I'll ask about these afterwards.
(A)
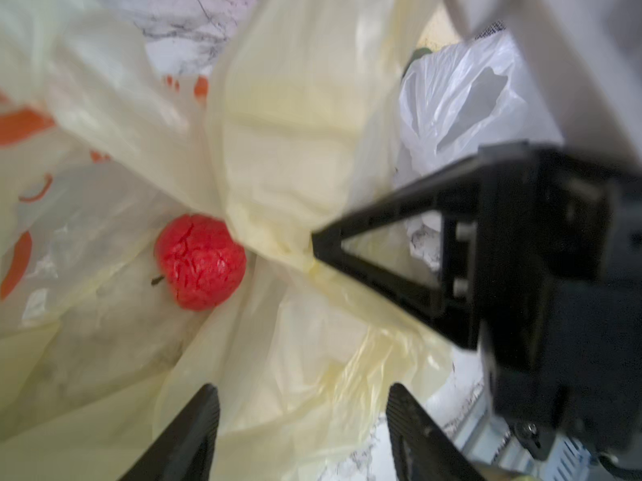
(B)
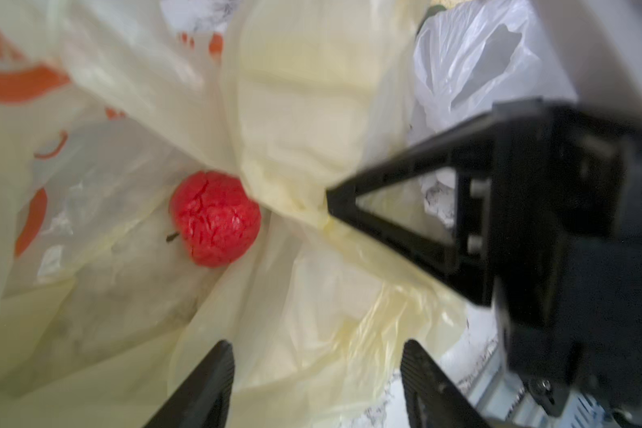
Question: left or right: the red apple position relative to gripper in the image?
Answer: Left.

